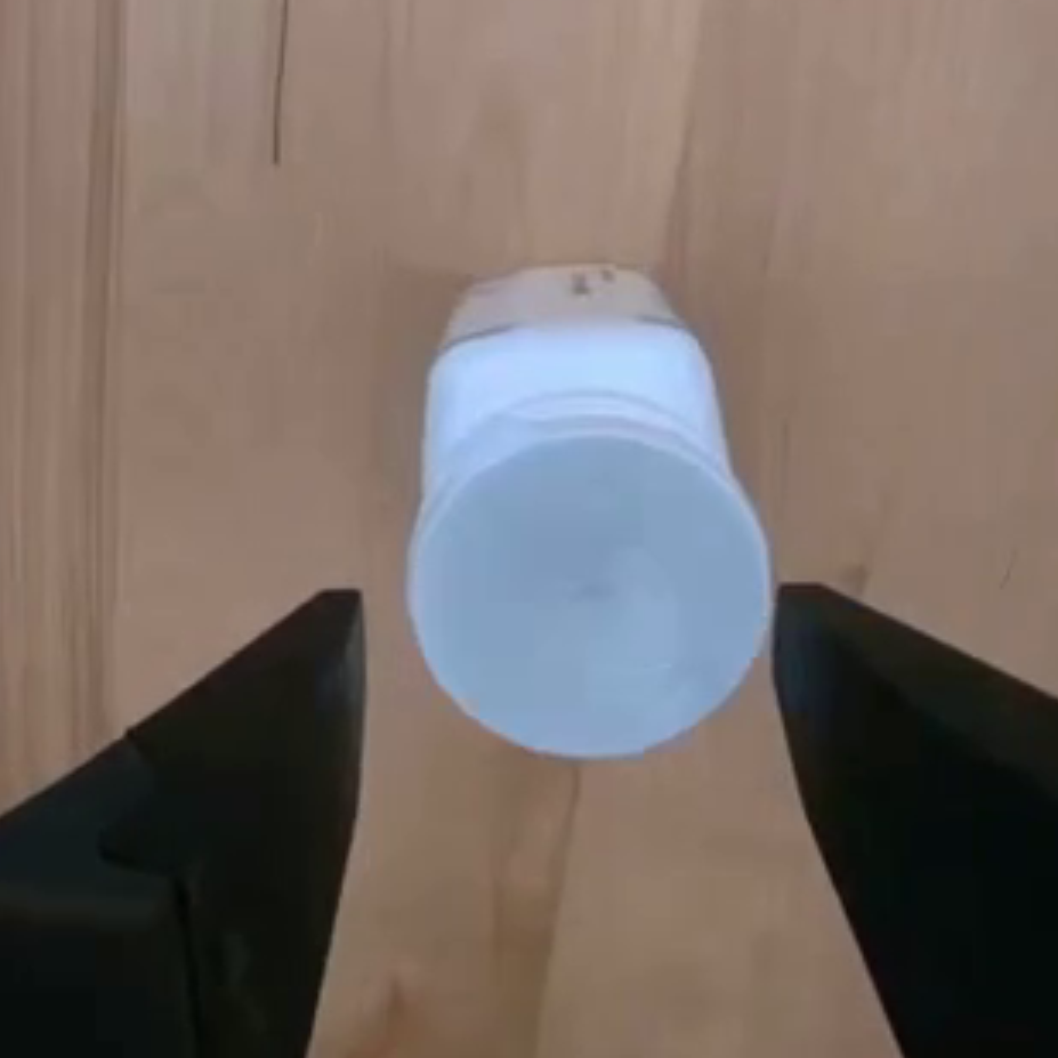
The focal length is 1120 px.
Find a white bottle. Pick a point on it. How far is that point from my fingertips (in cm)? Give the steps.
Where the fingertips would meet: at (582, 649), depth ≈ 10.9 cm
White bottle: at (583, 535), depth ≈ 11.6 cm
Ahead = object depth − fingertip depth = 11.6 − 10.9 = 0.7 cm
Right of the fingertips ≈ 0.1 cm
Down from the fingertips ≈ -1.0 cm
Total distance = √(ahead² + right² + down²) = √(0.7² + 0.1² + (-1.0)²) = 1.2 cm
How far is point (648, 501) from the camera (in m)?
0.115
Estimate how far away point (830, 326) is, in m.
0.192
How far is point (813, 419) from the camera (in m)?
0.197
